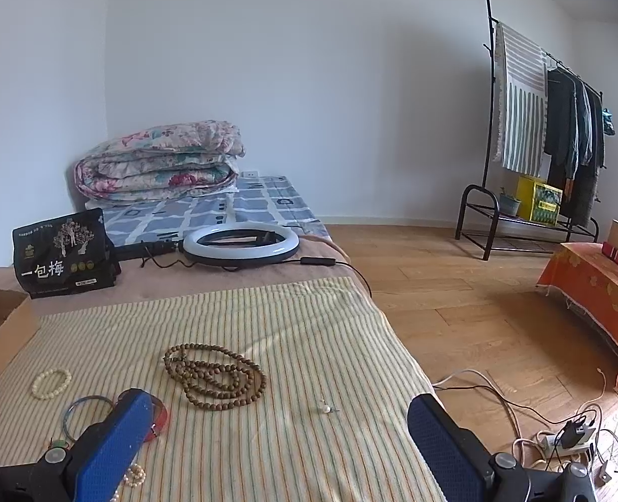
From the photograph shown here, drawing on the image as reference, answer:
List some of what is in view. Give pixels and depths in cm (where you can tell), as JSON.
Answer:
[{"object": "power strip", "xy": [583, 449]}, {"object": "brown bead necklace", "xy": [217, 376]}, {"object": "orange-draped bench", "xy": [611, 299]}, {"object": "small pearl earring", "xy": [328, 408], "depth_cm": 29.2}, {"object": "clothes rack", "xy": [546, 119]}]

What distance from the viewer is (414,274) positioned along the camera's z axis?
1.370m

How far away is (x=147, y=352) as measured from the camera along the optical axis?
1.134 ft

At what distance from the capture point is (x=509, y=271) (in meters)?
1.490

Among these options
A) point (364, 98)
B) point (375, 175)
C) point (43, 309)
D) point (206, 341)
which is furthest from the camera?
point (375, 175)

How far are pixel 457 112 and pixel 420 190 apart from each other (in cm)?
63.2

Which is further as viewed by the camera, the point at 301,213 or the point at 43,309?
the point at 301,213

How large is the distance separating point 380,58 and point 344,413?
1912mm

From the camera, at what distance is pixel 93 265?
0.482m

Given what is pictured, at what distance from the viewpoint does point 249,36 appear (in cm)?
141.4

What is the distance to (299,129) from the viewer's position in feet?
5.519

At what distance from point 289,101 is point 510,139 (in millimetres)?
1310

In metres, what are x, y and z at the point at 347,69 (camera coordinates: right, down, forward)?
(0.248, -1.078, 1.585)

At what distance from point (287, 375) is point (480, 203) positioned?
201.1cm

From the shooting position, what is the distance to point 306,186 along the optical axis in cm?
182.0

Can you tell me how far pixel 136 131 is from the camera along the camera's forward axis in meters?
1.476

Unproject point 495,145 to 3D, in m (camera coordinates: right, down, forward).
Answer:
(1.209, -0.729, 1.666)

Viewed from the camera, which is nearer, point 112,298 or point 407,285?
point 112,298
